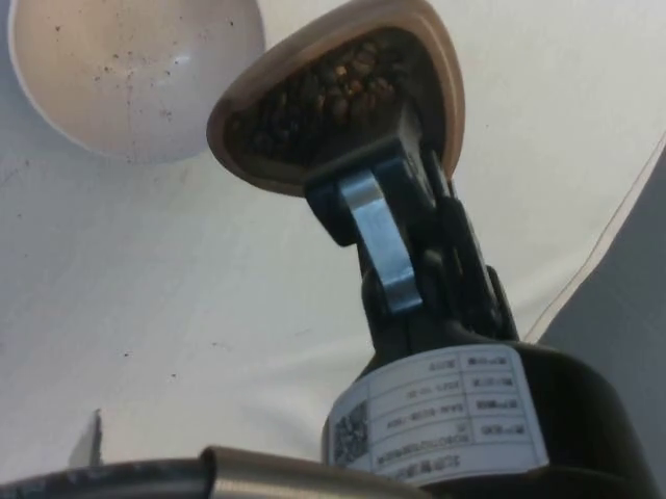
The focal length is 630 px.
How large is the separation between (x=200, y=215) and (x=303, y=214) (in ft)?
0.24

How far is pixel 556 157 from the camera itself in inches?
19.96

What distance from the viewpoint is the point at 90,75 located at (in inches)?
13.59

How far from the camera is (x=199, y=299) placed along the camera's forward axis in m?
0.48

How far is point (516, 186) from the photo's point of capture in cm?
51.3

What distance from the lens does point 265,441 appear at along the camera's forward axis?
60.2 cm

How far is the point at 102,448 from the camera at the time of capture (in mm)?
537

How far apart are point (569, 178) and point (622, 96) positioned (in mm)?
74

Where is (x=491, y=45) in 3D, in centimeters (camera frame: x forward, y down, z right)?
(42.8, -14.5, 10.5)

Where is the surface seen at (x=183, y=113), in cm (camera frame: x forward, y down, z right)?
(36.1, -8.4, -8.6)

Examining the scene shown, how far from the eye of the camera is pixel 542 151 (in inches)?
19.64

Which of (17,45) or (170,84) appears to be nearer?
(17,45)

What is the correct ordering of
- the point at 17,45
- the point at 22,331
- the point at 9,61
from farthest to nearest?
the point at 22,331 > the point at 9,61 > the point at 17,45

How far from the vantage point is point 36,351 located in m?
0.46

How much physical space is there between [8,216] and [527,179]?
37.6cm

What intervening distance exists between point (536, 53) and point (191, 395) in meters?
0.38

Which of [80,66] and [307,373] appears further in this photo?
[307,373]

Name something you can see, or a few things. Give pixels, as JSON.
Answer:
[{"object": "white sticker", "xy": [447, 411]}]
